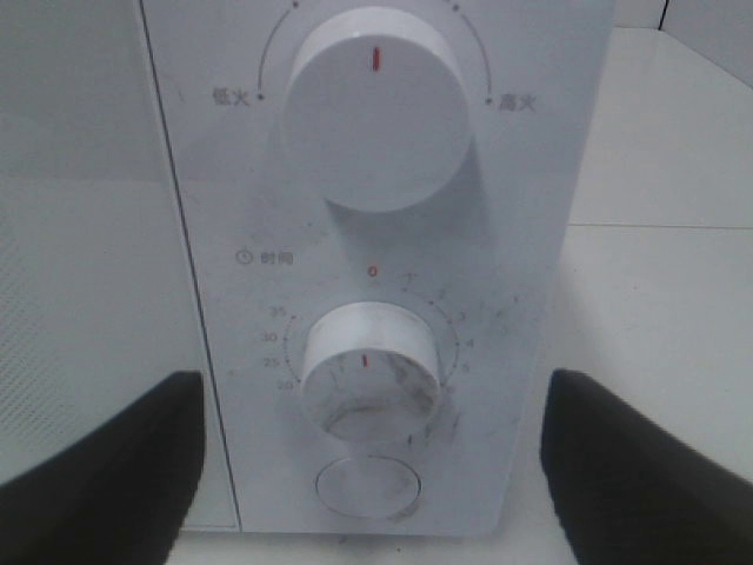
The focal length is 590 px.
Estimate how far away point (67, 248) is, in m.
0.15
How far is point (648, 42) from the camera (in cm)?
88.4
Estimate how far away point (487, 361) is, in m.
0.17
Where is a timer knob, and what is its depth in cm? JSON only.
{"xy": [374, 371], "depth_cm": 14.7}
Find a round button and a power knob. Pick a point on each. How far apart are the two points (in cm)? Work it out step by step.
Round button: pixel (367, 485), depth ≈ 20.1 cm
Power knob: pixel (377, 106), depth ≈ 10.9 cm
Gap in the image plane ≈ 10.5 cm
Depth gap = 20.1 − 10.9 = 9.2 cm
Total distance = √(gap in the image plane² + depth gap²) = √(10.5² + 9.2²) = 14.0 cm
